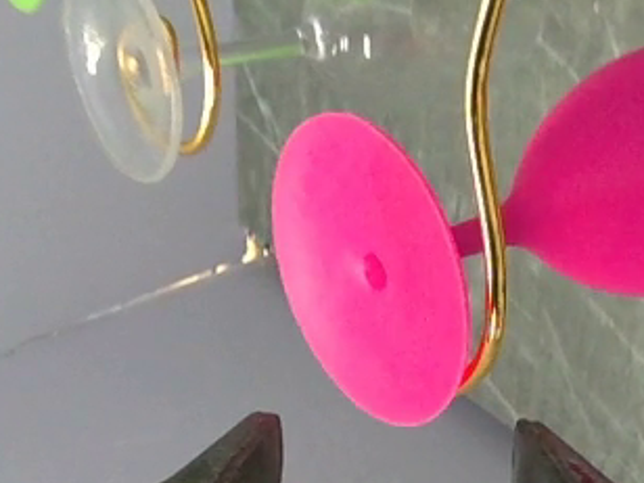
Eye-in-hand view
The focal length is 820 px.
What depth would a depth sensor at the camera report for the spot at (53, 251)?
70.2 centimetres
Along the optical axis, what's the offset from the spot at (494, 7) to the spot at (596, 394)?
36.1 centimetres
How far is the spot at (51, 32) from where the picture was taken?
63.4 centimetres
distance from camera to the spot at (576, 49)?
45.5 centimetres
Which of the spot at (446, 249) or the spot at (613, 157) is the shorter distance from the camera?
the spot at (446, 249)
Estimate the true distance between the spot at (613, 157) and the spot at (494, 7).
7.6 centimetres
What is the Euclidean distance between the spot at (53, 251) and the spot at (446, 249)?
58.9 centimetres
